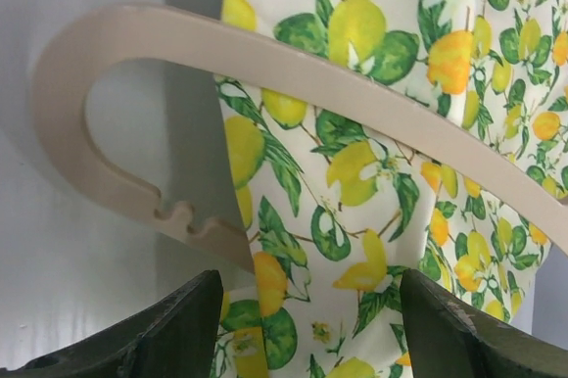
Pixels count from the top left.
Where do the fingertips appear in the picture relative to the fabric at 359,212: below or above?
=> below
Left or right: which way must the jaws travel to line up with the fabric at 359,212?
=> right
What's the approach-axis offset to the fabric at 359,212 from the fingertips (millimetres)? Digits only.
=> 16
